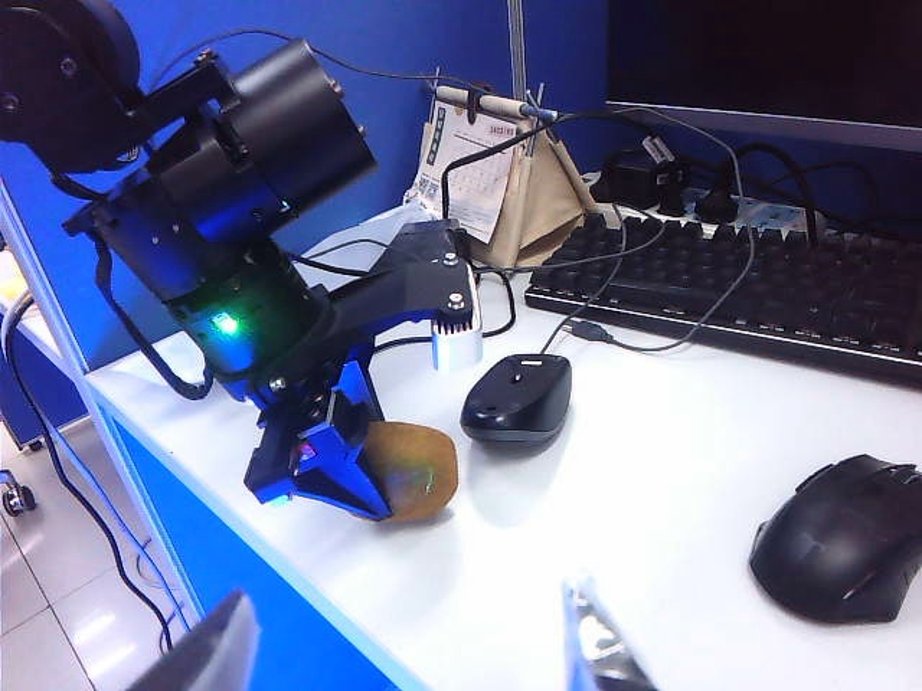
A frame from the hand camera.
Looking through the camera, the black mouse at [837, 557] is about 30.0cm away.
